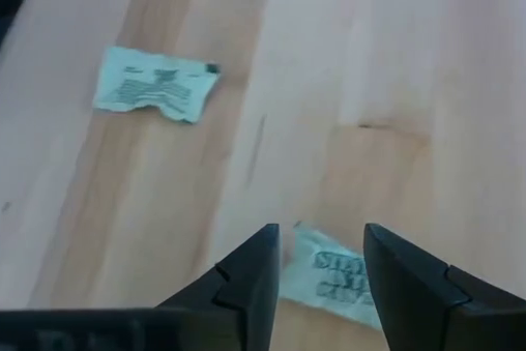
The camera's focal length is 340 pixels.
* **the pale green sachets at pixel (x=332, y=280) alignment move from the tool axis (inches):** right: 0.1 and down: 0.8
* **TCP advance needed to reach the pale green sachets at pixel (x=332, y=280) (inches):** 0.4
